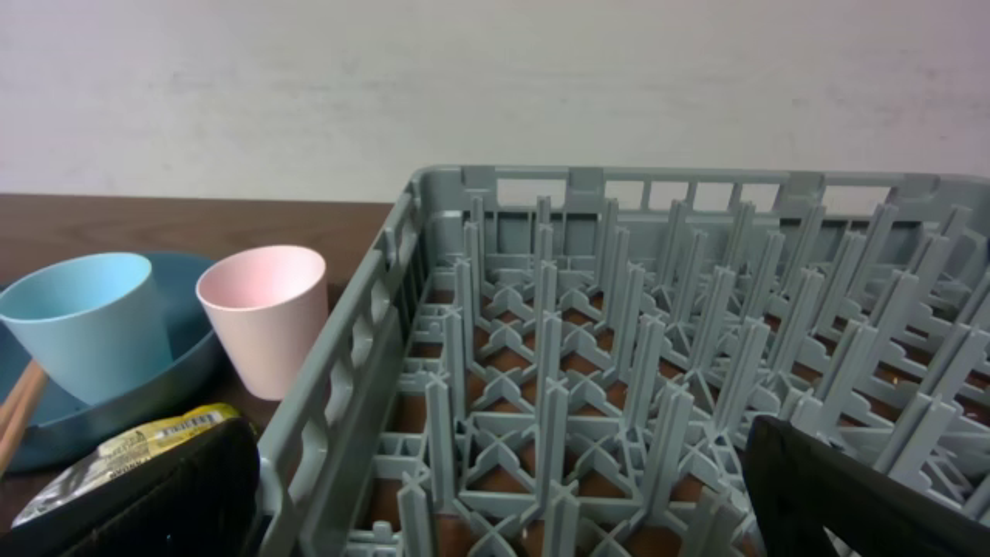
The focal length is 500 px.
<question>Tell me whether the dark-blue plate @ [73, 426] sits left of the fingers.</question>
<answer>Yes</answer>
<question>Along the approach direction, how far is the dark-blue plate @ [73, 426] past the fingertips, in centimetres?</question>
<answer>Roughly 13.1cm</answer>
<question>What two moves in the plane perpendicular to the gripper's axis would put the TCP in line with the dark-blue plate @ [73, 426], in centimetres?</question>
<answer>22.0cm to the left; 10.9cm down</answer>
